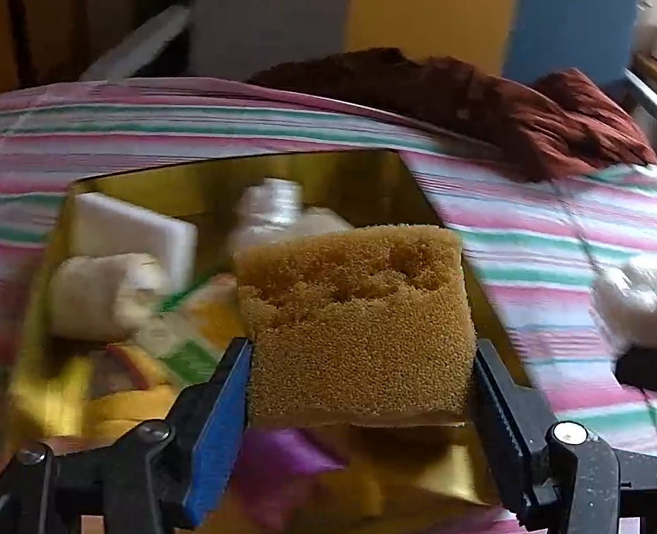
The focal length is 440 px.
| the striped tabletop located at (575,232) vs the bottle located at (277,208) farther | the striped tabletop |
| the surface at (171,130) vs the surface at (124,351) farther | the surface at (171,130) |
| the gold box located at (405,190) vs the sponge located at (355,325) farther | the gold box |
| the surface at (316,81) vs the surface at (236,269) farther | the surface at (316,81) |
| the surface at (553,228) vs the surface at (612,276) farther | the surface at (553,228) |
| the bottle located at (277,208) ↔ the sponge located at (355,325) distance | 21.0 centimetres |
